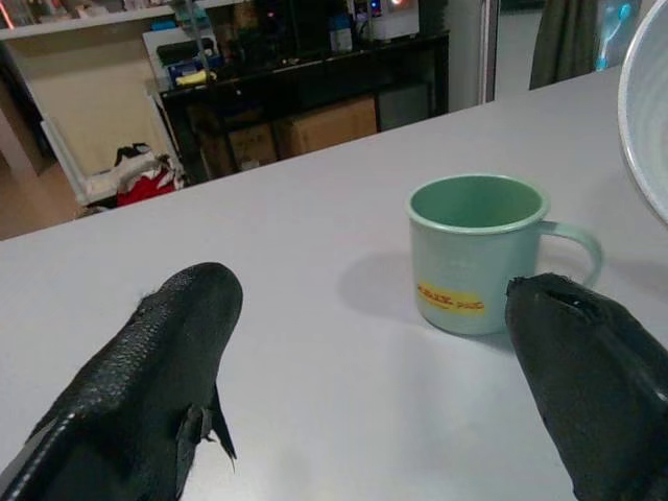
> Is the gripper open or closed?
The gripper is open.
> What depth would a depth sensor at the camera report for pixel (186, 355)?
69 millimeters
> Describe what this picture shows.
Two black gripper fingers reach over a pale tabletop with a light green mug on it, part of a whitish round object at the right edge, and a cluttered room with shelves and boxes behind.
